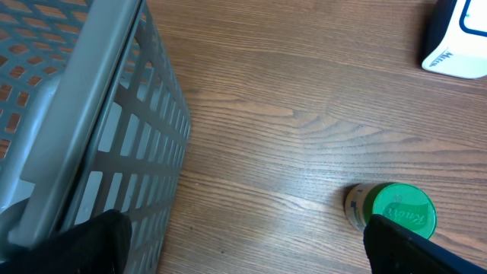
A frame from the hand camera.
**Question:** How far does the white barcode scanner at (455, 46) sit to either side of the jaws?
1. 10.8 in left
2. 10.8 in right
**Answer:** 2

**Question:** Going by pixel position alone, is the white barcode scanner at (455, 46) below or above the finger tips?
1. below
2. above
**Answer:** 2

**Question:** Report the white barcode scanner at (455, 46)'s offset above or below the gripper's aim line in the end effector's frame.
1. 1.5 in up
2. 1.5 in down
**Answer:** 1

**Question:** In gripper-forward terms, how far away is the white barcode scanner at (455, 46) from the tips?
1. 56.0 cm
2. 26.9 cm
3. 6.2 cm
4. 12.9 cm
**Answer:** 2

